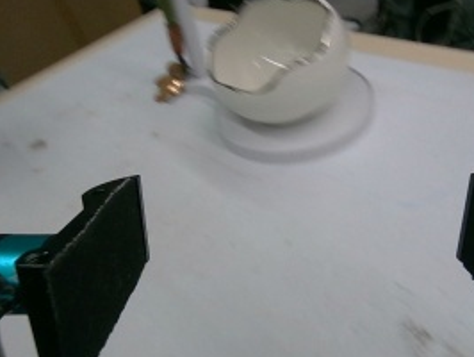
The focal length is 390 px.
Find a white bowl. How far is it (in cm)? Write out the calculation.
Pixel: (278, 50)
Edge pixels: (209, 58), (346, 58)
Apparent span = 346 - 209 = 137 px
True span ≈ 13.0 cm
Distance = focal length · true span / apparent span = 390 · 13.0 / 137 = 37.0 cm
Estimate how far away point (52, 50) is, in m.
1.81
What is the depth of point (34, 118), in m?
0.52
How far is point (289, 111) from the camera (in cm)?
34.1
